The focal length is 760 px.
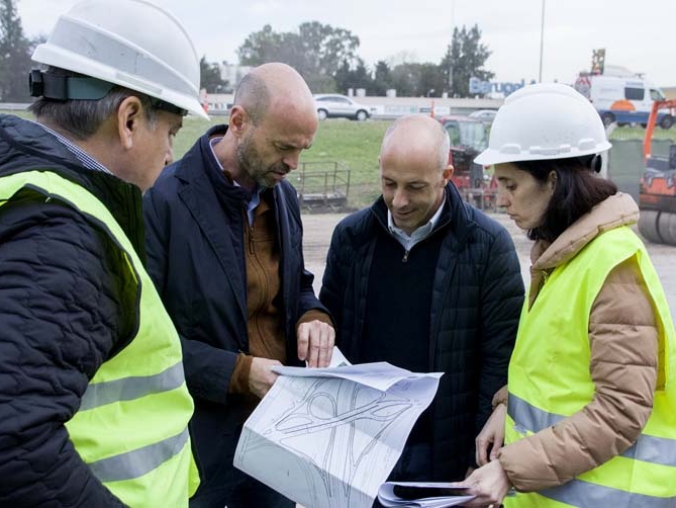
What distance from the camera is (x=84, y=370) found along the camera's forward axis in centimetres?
125

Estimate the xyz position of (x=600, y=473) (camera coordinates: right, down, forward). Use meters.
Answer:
(0.70, 0.58, 2.00)

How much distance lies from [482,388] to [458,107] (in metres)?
40.5

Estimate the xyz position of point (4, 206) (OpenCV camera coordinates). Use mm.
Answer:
(-534, -75, 1232)

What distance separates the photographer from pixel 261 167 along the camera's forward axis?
2.60m

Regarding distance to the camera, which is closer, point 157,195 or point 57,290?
point 57,290

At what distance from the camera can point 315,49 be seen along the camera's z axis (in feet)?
222

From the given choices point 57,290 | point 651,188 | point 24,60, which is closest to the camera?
point 57,290

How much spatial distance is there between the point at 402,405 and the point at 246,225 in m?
0.88

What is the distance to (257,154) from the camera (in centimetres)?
259

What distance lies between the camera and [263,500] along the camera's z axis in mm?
2760

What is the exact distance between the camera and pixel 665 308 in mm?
1938

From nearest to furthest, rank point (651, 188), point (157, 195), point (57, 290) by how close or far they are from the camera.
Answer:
point (57, 290) < point (157, 195) < point (651, 188)

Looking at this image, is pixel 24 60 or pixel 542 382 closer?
pixel 542 382

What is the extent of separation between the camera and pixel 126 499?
1.45m

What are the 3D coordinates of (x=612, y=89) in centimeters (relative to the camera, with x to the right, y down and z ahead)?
(1407, -841, 3831)

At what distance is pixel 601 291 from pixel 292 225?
1253mm

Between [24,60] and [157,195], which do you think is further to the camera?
[24,60]

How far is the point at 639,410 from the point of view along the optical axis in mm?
1890

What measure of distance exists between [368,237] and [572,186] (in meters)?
0.91

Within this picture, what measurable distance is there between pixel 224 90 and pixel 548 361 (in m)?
50.7

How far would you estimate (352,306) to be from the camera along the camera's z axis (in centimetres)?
285

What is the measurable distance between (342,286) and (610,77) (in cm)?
3959
